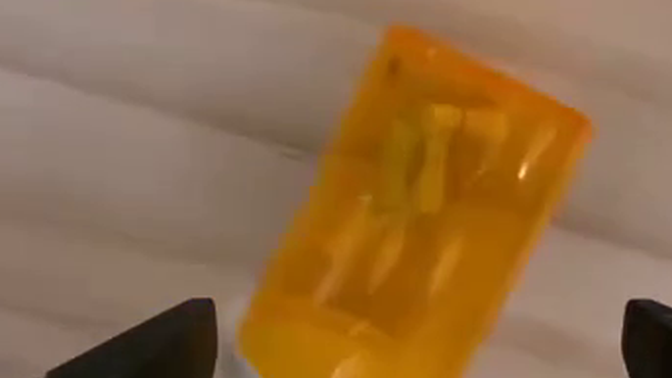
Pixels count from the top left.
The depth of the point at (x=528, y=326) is 138mm.
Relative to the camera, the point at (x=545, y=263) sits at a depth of 134mm.
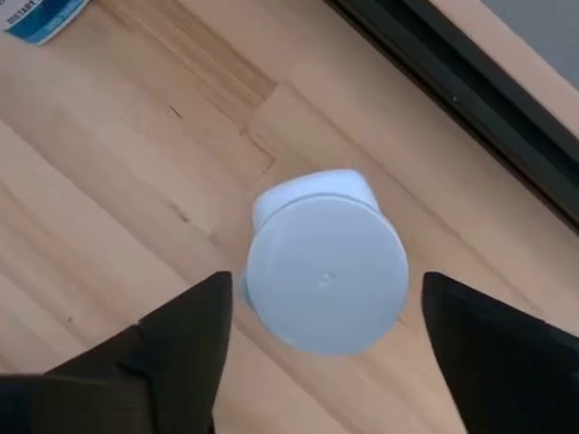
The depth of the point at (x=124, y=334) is 71mm.
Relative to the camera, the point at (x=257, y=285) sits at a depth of 102mm.
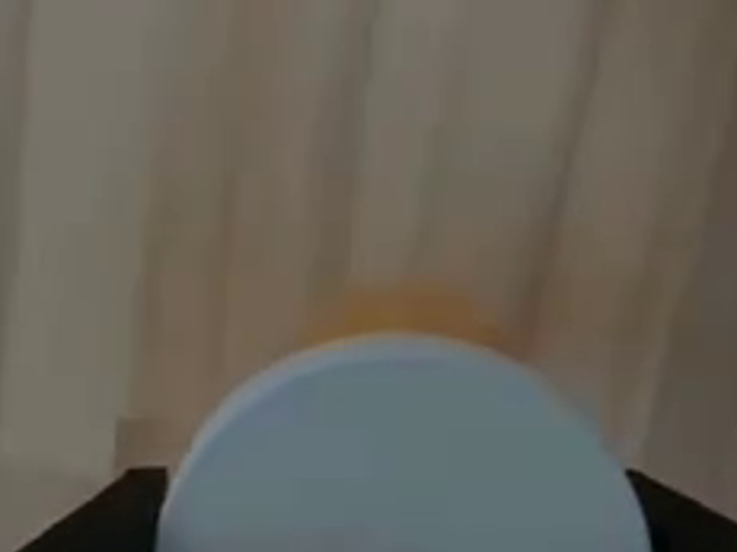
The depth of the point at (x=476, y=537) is 85mm.
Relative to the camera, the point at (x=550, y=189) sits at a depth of 177mm.
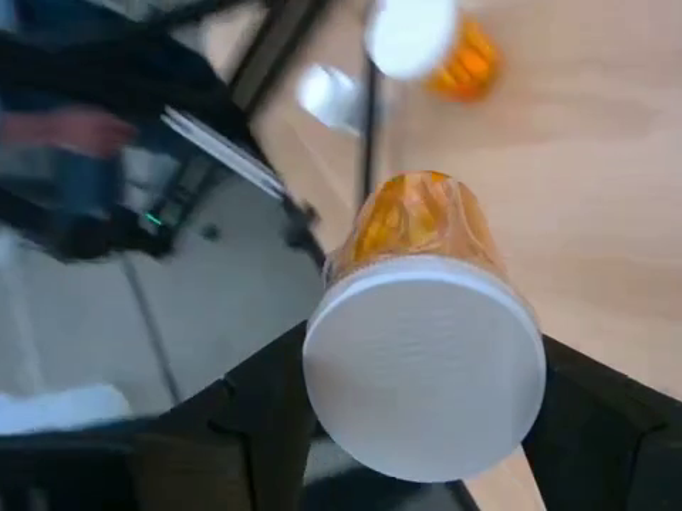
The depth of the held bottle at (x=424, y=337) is 78mm.
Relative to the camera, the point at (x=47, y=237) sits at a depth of 637mm.
